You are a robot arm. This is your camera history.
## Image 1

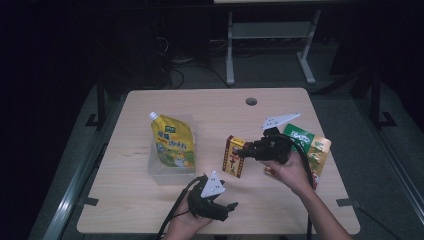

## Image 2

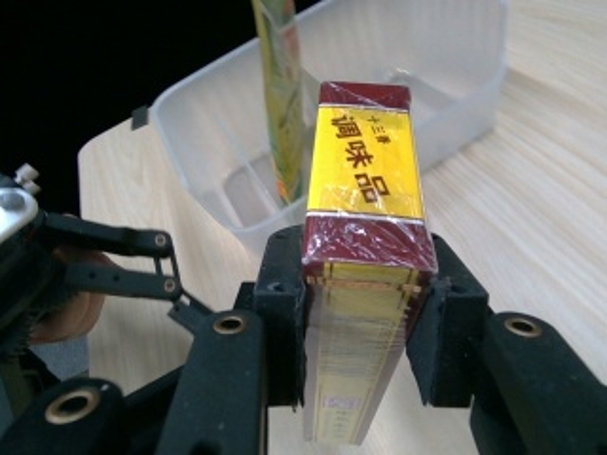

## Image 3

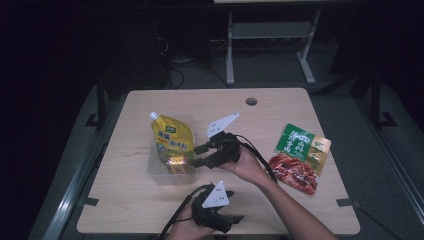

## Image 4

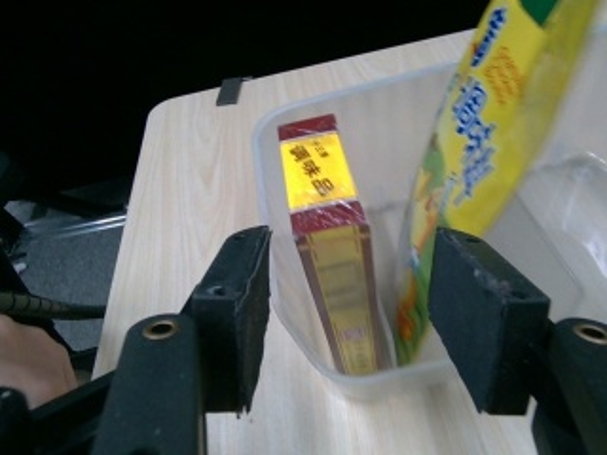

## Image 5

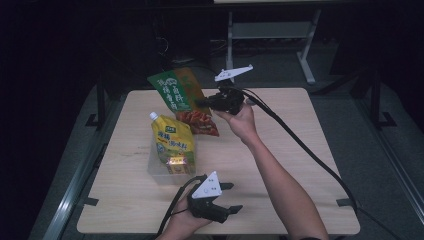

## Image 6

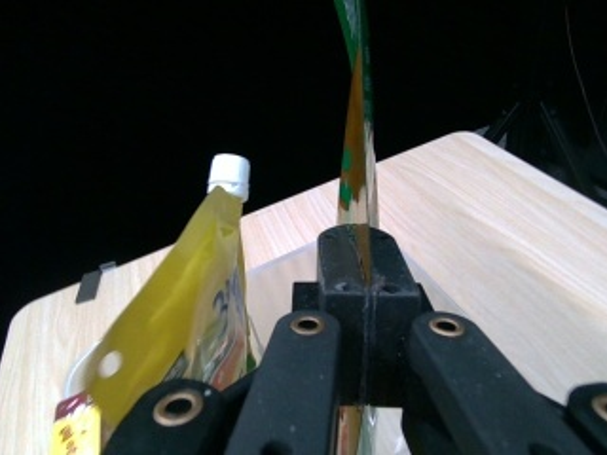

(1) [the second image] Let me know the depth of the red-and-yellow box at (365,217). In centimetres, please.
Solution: 8.2 cm
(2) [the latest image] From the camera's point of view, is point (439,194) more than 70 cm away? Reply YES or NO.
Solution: NO
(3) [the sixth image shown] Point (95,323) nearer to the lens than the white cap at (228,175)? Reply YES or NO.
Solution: NO
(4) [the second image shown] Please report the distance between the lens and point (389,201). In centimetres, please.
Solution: 8.5 cm
